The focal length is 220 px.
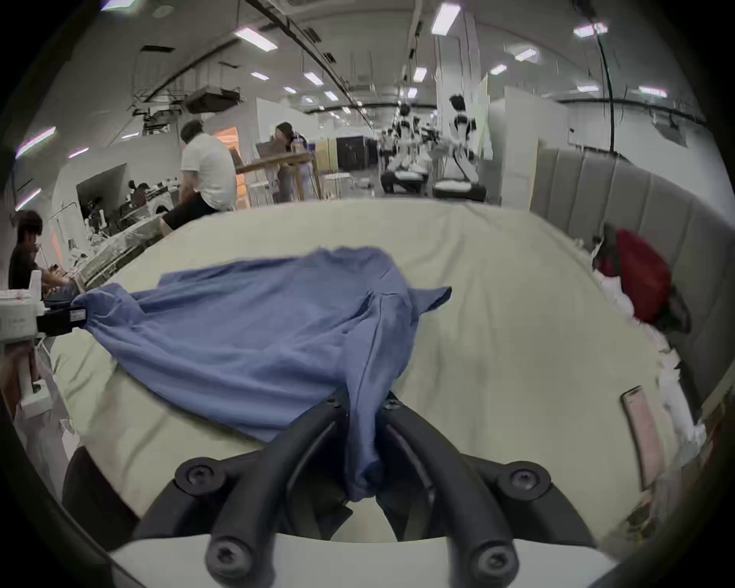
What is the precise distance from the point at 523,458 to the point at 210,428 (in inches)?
12.59

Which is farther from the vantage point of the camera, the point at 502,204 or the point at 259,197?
the point at 259,197

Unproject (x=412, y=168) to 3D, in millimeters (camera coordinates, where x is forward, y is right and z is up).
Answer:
(3342, 780, 2184)

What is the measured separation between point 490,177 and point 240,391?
12.048 ft

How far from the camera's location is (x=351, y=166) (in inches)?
266.06

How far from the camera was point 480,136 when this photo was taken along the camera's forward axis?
7.862ft

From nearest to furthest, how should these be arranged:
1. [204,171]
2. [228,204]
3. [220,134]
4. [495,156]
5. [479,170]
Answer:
1. [204,171]
2. [228,204]
3. [495,156]
4. [479,170]
5. [220,134]

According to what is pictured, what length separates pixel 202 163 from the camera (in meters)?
1.089

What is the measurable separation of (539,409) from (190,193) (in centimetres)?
204.5

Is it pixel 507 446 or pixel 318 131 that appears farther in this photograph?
pixel 318 131

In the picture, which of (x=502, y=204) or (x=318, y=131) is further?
(x=318, y=131)

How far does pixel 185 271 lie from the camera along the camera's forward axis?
0.403 metres

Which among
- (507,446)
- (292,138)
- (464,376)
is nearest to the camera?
(507,446)

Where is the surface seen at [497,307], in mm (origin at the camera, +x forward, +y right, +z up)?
(309, 206, -21)

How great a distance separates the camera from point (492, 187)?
8.506 ft

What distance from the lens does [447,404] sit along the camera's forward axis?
19.7 cm

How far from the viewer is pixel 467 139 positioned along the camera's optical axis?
2.092 meters

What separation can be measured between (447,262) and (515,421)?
0.325 m

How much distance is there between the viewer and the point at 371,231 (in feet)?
1.906

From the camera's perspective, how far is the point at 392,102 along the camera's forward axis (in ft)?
17.424

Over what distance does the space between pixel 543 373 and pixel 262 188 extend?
133.65 inches

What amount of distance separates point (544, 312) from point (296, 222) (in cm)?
73.3

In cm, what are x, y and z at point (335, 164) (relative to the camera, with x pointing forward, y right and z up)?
(681.3, -113.5, 458.7)
